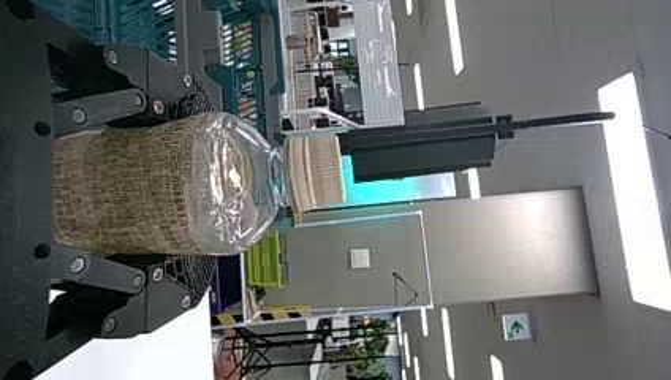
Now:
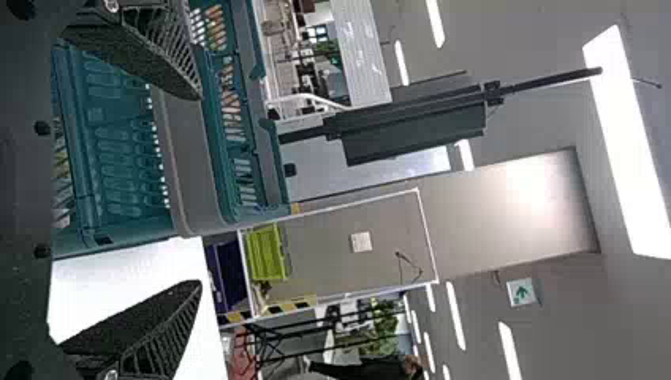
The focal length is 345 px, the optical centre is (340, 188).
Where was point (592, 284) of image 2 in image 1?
[589, 327]
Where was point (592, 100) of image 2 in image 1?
[603, 143]
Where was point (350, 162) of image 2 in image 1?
[357, 179]
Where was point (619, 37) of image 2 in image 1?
[634, 84]
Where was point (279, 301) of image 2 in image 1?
[272, 308]
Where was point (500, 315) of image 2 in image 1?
[493, 348]
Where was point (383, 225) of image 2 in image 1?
[384, 244]
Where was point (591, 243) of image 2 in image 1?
[591, 285]
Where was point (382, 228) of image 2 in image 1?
[382, 247]
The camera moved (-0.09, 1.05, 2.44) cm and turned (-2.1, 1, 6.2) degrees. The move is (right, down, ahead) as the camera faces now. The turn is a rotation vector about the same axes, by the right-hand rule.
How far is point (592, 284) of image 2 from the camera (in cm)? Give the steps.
Match in image 1: (589, 327)
Lens distortion: small
With the camera's turn undone = (589, 327) rotated by (2.1, -1, -6.2) degrees = (589, 284)
Disparity in x = 589 − 592 = -3 px, too small to triangulate
Depth ≈ 239.3 cm
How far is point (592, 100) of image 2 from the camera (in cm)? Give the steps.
Match in image 1: (603, 143)
Lens distortion: small
With the camera's turn undone = (603, 143) rotated by (2.1, -1, -6.2) degrees = (588, 103)
Disparity in x = 588 − 592 = -4 px, too small to triangulate
Depth ≈ 209.7 cm
